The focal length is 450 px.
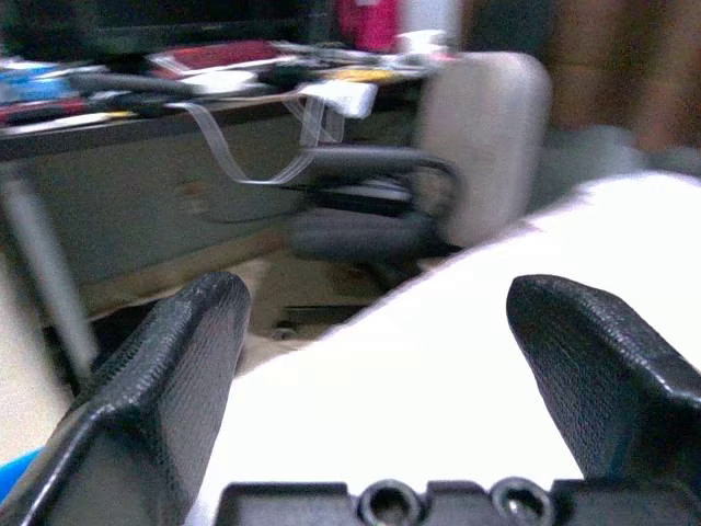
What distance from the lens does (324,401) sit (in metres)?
0.434

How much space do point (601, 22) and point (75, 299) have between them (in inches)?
44.06

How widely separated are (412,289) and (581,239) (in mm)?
303

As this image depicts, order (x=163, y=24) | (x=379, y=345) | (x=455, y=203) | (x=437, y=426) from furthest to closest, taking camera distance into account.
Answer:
(x=163, y=24) → (x=455, y=203) → (x=379, y=345) → (x=437, y=426)

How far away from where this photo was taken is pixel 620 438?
0.066 metres

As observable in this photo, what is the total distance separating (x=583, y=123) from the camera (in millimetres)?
920

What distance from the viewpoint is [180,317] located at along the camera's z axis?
7.2cm

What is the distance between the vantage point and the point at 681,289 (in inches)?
22.73

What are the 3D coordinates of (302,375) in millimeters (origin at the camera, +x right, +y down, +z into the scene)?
(-50, 122, 467)

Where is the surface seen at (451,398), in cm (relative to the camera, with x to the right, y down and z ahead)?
(9.7, 13.4, 42.8)

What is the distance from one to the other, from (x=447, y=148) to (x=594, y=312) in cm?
79.6

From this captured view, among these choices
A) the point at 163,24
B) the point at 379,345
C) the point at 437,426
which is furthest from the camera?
the point at 163,24

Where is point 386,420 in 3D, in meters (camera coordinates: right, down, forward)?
(0.033, 0.148, 0.409)

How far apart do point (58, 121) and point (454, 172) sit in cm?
61.1

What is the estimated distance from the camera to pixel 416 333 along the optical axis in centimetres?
51.5

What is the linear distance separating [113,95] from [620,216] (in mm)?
860

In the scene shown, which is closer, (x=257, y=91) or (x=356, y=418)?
(x=356, y=418)

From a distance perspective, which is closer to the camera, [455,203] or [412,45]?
[455,203]

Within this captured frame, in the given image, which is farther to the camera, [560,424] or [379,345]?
[379,345]

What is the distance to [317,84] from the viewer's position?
882 mm

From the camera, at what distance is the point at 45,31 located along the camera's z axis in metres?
0.881

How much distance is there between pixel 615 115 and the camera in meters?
0.902

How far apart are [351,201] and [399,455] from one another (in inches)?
25.96
